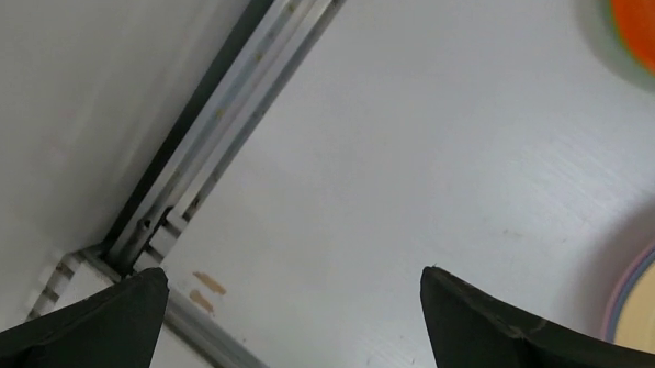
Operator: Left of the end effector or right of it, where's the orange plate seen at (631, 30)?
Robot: right
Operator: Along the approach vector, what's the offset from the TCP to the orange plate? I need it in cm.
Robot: approx. 18 cm
